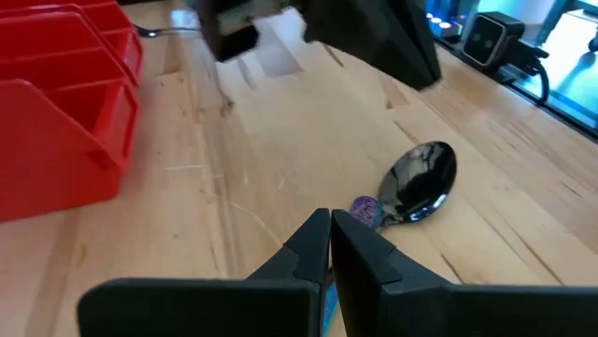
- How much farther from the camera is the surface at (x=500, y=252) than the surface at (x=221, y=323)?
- 14.9 cm
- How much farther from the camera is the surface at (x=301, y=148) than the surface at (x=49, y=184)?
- 6.6 cm
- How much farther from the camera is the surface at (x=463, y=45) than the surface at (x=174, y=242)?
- 15.3 cm
